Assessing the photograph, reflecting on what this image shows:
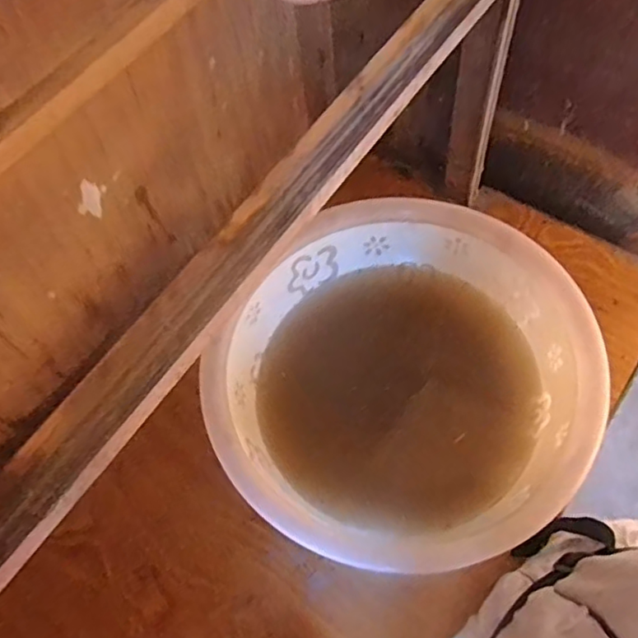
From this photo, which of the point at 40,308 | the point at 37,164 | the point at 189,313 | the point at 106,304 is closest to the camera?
the point at 189,313

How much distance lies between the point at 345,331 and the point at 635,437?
1.14 metres

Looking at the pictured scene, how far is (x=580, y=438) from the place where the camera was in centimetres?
49.4

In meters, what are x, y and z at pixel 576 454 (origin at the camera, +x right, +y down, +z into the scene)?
(0.217, 0.113, 0.485)

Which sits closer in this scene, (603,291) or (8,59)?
(8,59)

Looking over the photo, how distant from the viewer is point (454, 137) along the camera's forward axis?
2.327ft

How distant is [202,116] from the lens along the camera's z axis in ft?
2.24

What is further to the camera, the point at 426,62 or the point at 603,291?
the point at 603,291

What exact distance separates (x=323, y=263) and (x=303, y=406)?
0.522 ft

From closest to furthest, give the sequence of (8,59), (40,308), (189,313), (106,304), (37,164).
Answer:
(189,313) < (8,59) < (37,164) < (40,308) < (106,304)

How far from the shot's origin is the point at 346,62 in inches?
29.74

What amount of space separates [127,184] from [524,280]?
16.72 inches

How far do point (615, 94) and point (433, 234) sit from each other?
0.803 ft

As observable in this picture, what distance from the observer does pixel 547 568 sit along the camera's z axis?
468 millimetres

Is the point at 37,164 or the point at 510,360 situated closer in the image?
the point at 37,164

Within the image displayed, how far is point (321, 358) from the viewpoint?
65.9 centimetres

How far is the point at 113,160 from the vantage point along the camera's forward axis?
0.60 m

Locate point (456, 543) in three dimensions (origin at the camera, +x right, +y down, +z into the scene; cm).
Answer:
(11.6, 18.9, 48.5)

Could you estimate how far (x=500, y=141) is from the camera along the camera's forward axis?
0.77 meters

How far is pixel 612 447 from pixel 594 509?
0.555 feet

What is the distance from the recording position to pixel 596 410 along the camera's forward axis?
1.669 ft

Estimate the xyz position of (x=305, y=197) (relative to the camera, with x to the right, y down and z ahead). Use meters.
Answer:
(-0.008, -0.082, 0.403)

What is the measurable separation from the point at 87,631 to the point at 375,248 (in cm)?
50.0
